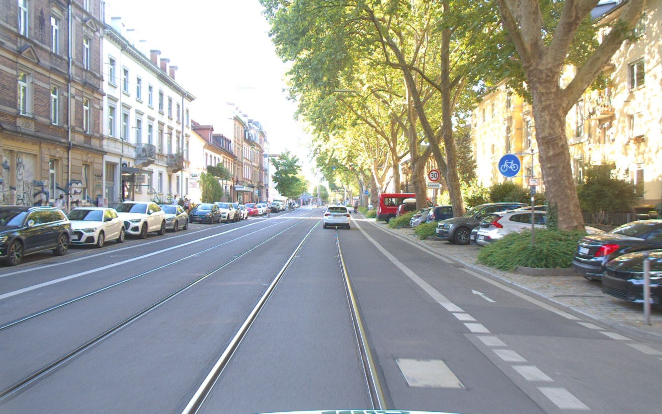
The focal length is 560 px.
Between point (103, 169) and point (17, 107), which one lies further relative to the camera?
point (103, 169)

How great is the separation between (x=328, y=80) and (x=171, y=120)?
3395 cm

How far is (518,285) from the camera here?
1231 cm

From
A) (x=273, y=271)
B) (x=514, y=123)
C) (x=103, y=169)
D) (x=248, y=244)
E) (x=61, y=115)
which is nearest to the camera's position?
(x=273, y=271)

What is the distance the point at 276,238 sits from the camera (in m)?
24.5

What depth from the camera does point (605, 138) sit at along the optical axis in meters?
35.2

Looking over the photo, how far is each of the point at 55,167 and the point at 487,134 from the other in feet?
142

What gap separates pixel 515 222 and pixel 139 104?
34.7 meters

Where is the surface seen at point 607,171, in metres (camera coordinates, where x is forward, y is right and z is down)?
(27.06, 13.15, -1.50)

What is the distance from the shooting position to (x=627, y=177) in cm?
2777

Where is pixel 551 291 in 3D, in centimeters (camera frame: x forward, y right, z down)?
(1133, 438, 169)

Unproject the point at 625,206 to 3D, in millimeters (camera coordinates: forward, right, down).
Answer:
(26119, 13558, 108)

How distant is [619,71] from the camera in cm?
3310

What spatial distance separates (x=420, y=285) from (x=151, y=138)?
40.9 meters

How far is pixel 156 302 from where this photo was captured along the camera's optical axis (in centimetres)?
886

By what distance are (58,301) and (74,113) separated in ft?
86.5

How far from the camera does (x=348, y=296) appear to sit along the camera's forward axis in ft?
30.9

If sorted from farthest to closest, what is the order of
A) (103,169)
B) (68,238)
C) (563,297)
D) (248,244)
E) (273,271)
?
(103,169), (248,244), (68,238), (273,271), (563,297)

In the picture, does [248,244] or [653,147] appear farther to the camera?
[653,147]

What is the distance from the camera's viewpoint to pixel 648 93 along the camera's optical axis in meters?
30.2

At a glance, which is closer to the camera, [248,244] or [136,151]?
[248,244]

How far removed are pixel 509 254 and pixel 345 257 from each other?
14.9 ft

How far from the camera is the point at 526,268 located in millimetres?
13833
